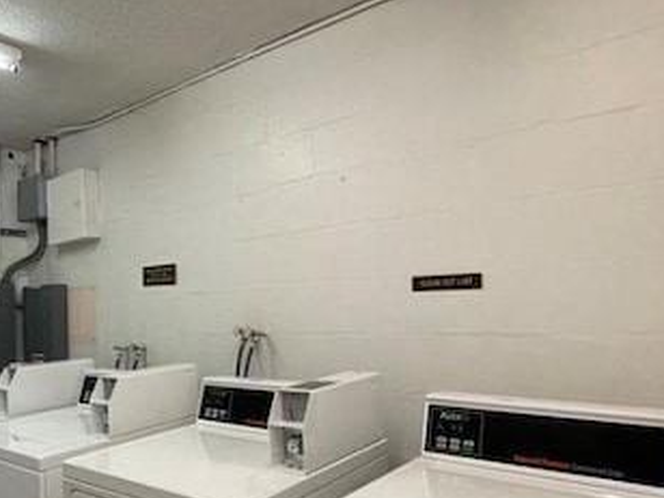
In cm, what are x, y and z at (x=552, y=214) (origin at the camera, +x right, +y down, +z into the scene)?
(66, -10, 191)

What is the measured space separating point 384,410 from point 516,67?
1268mm

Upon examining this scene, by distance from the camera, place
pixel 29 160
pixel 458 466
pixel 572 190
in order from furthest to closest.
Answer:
pixel 29 160, pixel 572 190, pixel 458 466

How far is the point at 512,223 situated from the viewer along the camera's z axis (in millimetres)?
1973

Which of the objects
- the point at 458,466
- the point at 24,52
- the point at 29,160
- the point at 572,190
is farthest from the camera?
the point at 29,160

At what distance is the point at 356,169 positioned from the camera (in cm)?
226

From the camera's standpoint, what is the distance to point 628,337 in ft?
5.87

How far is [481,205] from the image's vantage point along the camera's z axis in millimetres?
2025

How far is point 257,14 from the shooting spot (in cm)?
226

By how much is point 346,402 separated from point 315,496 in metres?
0.33

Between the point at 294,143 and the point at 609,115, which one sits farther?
the point at 294,143

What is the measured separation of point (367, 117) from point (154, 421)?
148cm

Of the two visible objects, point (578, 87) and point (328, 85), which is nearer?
point (578, 87)

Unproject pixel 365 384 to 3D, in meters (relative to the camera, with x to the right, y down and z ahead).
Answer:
(0.09, 0.47, 1.90)

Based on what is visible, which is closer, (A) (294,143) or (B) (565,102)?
(B) (565,102)

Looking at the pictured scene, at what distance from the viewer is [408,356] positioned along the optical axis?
2112 millimetres

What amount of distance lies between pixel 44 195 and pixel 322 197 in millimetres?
2139

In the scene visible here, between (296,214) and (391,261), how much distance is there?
0.48m

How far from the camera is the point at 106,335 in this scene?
10.0ft

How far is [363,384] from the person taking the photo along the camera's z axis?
188 cm

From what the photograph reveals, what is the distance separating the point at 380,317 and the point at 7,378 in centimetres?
172

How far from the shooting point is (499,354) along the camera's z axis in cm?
196

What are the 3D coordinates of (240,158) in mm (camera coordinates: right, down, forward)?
(-454, -416, 2581)
